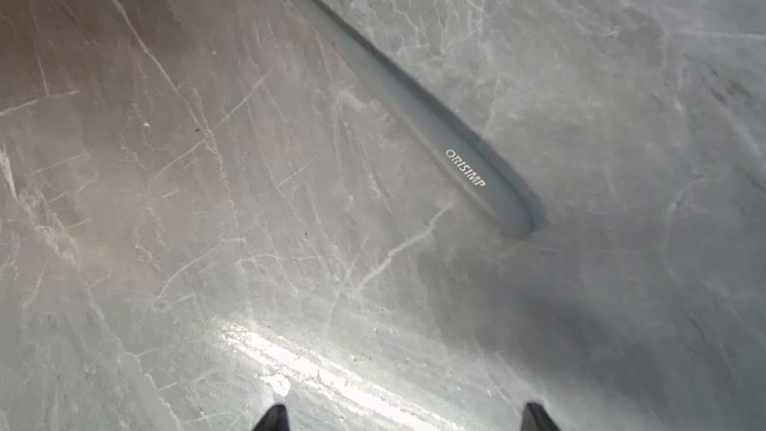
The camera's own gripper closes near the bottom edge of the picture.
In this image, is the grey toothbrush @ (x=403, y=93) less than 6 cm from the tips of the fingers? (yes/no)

No

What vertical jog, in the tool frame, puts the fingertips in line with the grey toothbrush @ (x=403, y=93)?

Up: 4.3 cm

